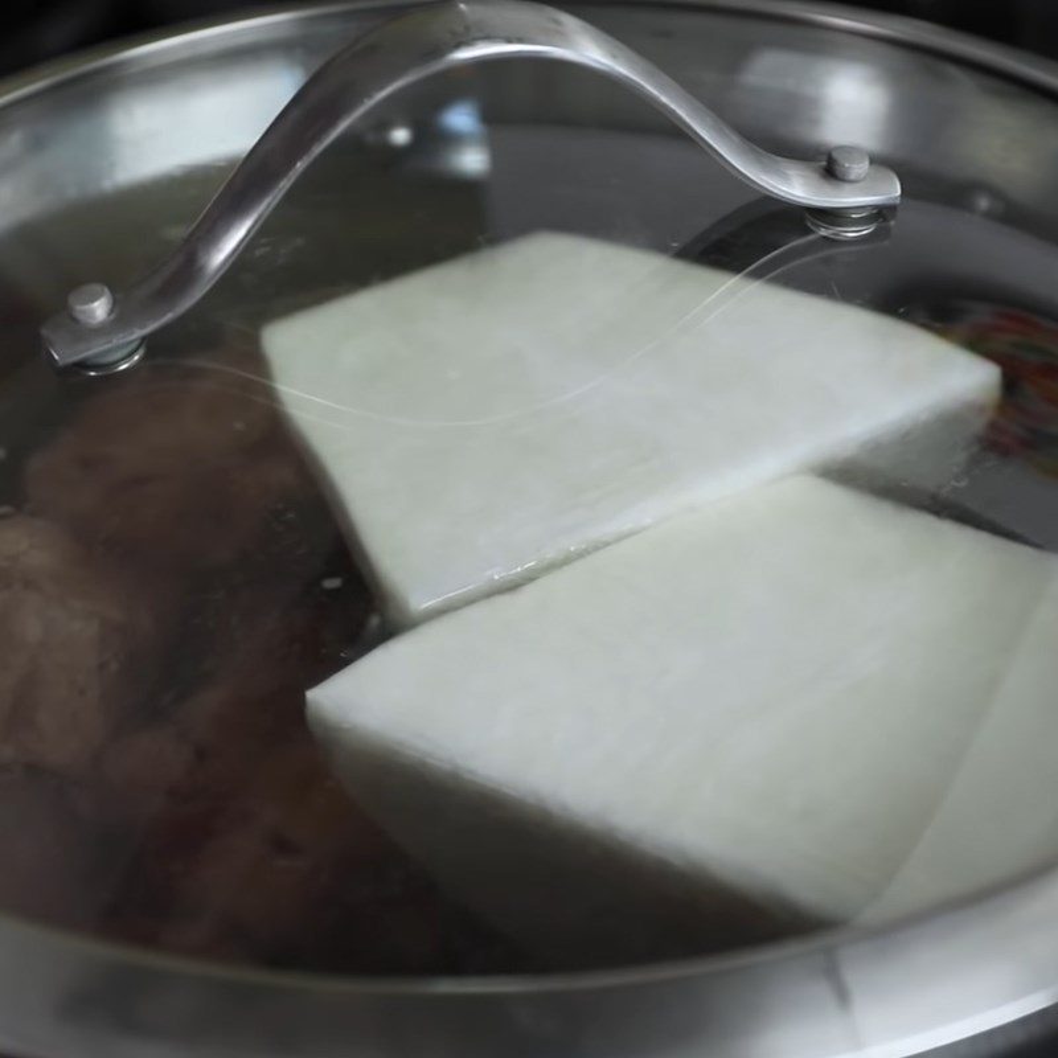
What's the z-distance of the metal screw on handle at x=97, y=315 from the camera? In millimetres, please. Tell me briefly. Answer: Around 313 millimetres.
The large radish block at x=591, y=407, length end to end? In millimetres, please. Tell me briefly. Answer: 102 millimetres end to end.
